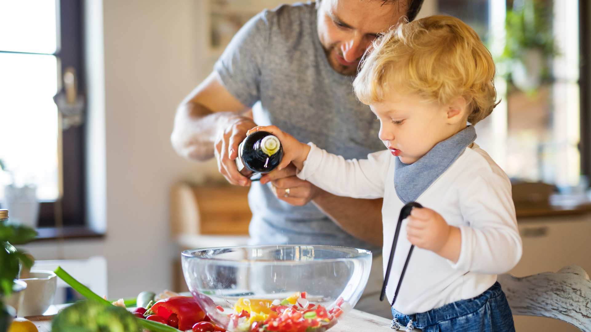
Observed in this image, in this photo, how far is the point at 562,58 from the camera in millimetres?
3975

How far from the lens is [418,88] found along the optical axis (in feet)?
2.58

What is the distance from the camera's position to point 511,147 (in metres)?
3.80

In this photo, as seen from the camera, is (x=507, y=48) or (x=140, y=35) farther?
(x=507, y=48)

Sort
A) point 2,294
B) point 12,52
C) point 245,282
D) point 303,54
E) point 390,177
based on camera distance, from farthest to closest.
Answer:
point 12,52 → point 303,54 → point 390,177 → point 245,282 → point 2,294

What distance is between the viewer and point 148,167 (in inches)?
104

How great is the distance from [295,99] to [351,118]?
15 centimetres

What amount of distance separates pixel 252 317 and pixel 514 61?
3331 millimetres

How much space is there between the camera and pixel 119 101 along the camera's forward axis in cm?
256

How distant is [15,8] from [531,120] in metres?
3.26

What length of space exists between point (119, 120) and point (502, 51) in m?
2.43

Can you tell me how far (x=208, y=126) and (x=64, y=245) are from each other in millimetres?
1523

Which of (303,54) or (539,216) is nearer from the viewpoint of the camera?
(303,54)

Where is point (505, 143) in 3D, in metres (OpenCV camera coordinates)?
(1.44, -0.15, 3.78)

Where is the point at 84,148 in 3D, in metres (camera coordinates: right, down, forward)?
(-1.05, -0.09, 2.74)

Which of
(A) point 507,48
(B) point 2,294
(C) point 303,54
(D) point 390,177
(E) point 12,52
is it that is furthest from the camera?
(A) point 507,48

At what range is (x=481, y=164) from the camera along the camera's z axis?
2.60ft

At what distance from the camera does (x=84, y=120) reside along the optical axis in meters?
2.70

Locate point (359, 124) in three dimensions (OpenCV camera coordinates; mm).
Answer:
(154, -100, 1342)

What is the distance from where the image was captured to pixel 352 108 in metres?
1.34

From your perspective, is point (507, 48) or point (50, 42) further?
point (507, 48)

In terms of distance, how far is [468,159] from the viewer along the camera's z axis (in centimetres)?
80

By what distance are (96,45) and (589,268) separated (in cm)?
228
